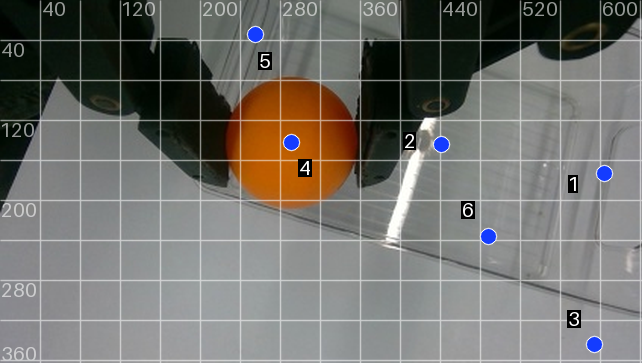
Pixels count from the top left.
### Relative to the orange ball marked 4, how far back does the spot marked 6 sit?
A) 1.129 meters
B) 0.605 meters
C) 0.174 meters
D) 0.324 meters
C

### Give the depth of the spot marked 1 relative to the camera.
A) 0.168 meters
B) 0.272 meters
B

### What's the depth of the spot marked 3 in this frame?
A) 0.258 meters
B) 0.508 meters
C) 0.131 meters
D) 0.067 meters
A

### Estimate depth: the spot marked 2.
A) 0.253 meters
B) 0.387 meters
A

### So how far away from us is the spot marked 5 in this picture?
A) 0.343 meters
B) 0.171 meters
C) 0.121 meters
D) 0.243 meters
D

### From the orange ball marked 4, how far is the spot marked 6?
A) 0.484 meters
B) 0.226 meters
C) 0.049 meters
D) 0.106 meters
B

